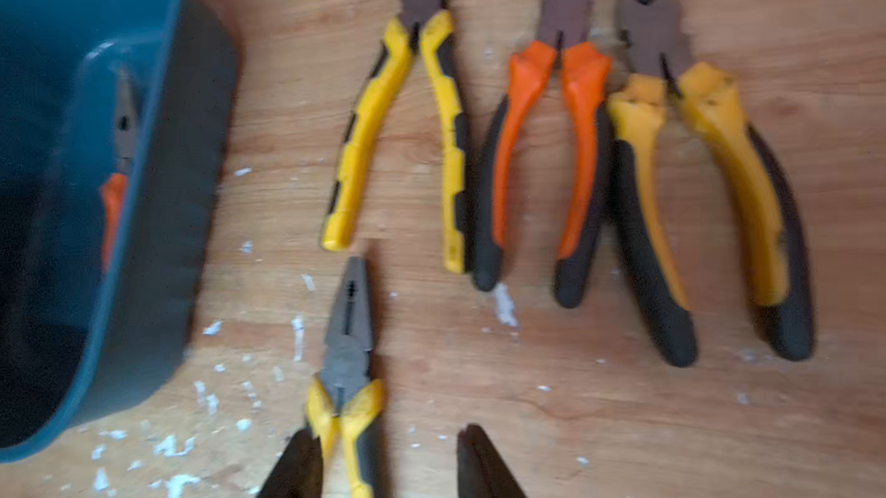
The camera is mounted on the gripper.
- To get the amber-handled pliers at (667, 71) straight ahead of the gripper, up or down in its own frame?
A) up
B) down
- A
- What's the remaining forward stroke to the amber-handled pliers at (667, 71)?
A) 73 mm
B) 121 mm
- B
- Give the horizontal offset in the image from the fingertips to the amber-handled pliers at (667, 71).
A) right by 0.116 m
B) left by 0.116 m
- A
